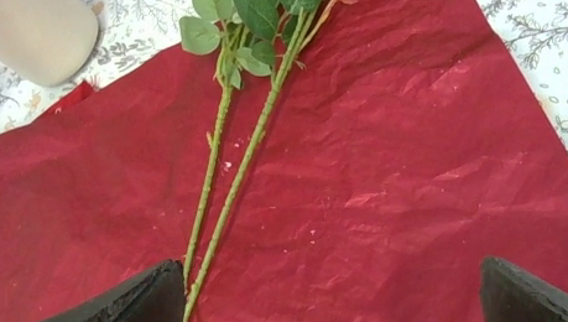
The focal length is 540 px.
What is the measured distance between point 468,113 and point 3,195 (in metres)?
0.43

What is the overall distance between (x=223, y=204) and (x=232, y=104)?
0.09 m

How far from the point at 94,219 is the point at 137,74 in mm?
144

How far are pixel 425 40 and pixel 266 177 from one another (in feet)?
0.51

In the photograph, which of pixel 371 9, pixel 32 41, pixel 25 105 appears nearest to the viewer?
pixel 371 9

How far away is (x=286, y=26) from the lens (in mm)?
427

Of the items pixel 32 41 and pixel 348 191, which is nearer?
pixel 348 191

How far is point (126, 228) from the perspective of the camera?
454mm

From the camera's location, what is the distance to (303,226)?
0.37m

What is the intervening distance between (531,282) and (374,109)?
11.08 inches

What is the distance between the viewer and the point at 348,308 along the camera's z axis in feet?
1.09

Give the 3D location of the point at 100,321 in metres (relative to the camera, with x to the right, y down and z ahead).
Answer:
(-0.034, 0.030, 0.100)

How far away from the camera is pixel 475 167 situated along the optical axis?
0.33m

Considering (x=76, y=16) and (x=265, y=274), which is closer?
(x=265, y=274)

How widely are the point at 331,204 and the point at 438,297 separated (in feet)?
0.33

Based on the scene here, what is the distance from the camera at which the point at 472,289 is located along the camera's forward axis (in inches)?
11.88

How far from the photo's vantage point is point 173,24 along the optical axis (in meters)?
0.54

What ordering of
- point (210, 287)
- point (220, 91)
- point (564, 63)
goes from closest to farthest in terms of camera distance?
1. point (564, 63)
2. point (210, 287)
3. point (220, 91)

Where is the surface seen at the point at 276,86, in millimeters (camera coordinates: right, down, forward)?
(-5, -56, 415)

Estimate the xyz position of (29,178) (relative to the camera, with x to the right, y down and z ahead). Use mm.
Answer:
(-240, 18, 530)

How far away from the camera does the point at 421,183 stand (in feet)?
1.13

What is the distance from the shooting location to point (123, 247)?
17.59 inches

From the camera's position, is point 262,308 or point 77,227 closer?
point 262,308
